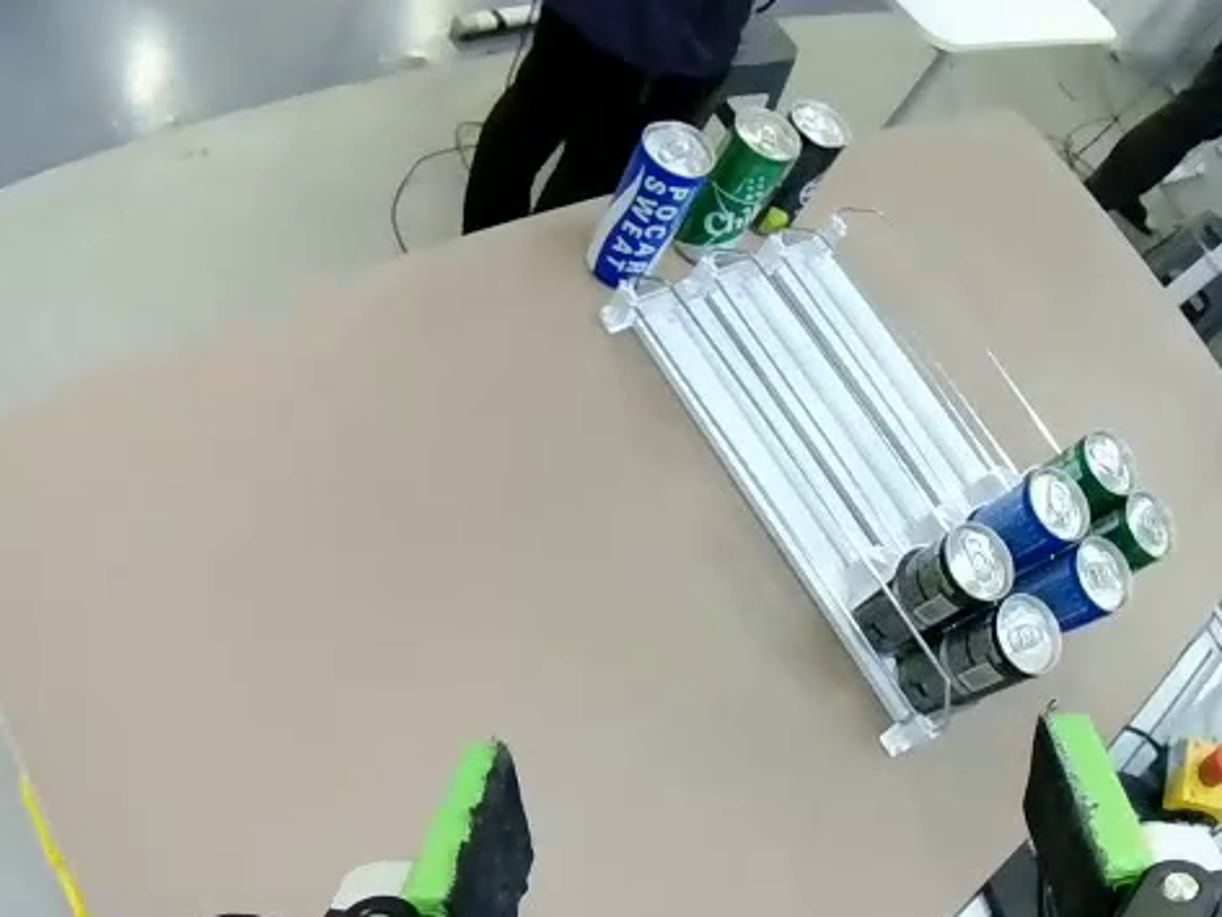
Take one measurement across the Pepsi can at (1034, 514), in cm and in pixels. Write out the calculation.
True size ≈ 5.1 cm
Opposite edges: (1015, 488), (1062, 550)
Size in pixels = √((1062 − 1015)² + (550 − 488)²) = 78 px
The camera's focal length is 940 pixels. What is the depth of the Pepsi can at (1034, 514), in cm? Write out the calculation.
Distance from the camera = focal length × true size / size in pixels = 940 × 5.1 / 78 = 61.5 cm
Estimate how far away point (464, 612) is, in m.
0.547
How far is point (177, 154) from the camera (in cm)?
155.1
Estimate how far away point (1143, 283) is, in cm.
101.9
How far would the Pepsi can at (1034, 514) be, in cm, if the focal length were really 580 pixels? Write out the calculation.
Distance from the camera = focal length × true size / size in pixels = 580 × 5.1 / 78 = 37.9 cm
